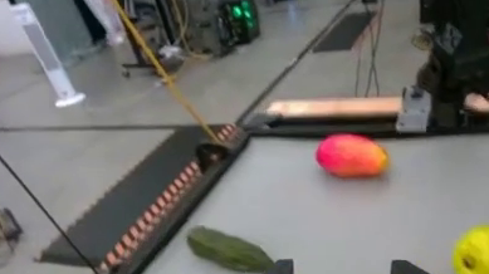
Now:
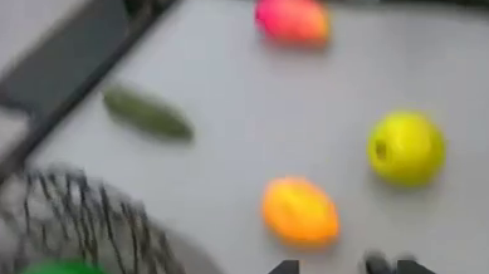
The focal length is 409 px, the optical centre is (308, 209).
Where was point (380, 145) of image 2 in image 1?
[466, 257]
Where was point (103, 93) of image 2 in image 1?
[187, 235]
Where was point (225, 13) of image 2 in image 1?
[288, 158]
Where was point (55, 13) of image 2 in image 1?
[117, 175]
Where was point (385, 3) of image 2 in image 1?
[432, 131]
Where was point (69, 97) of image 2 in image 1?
[157, 241]
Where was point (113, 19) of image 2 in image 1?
[167, 175]
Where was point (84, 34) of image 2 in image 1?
[141, 190]
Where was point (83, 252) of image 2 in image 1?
out of view
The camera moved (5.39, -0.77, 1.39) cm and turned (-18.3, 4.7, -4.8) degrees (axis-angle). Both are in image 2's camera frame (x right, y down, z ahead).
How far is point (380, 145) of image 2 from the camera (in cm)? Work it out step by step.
In image 1: (466, 257)
Lens distortion: small
Without the rotation = (466, 257) rotated by (18.3, -4.7, 4.8) degrees = (431, 137)
Shift in x = 431 - 380 = 51 px
Pixels from centre = 431 - 308 = 123 px
Depth = (focal length * move right - pixels from centre * move ahead) / shift = (409 * 5.39 - 123 * 1.39) / 51 = (2204.51 - 170.97) / 51 = 2033.54 / 51 = 39.9 cm
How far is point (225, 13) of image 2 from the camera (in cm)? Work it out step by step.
In image 1: (288, 158)
Lens distortion: small
Without the rotation = (288, 158) rotated by (18.3, -4.7, 4.8) degrees = (261, 11)
Shift in x = 261 - 225 = 36 px
Pixels from centre = 261 - 308 = -47 px
Depth = (focal length * move right - pixels from centre * move ahead) / shift = (409 * 5.39 - (-47) * 1.39) / 36 = (2204.51 - (-65.33)) / 36 = 2269.84 / 36 = 63.1 cm
